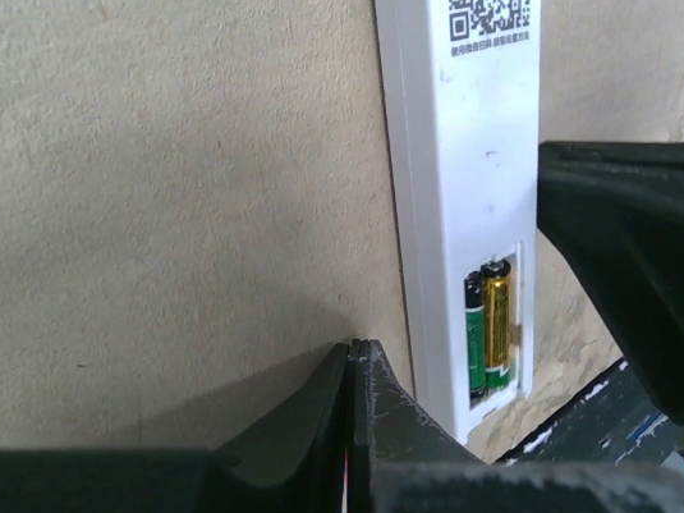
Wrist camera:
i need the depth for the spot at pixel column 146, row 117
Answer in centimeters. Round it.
approx. 10 cm

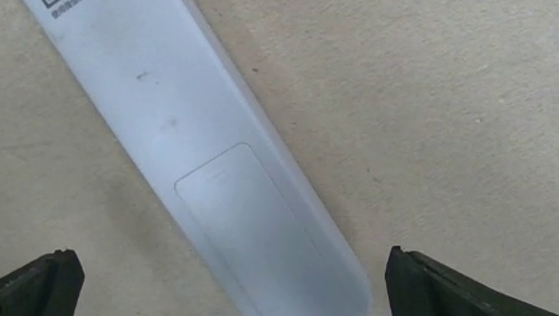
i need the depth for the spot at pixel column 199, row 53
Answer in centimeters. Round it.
approx. 14 cm

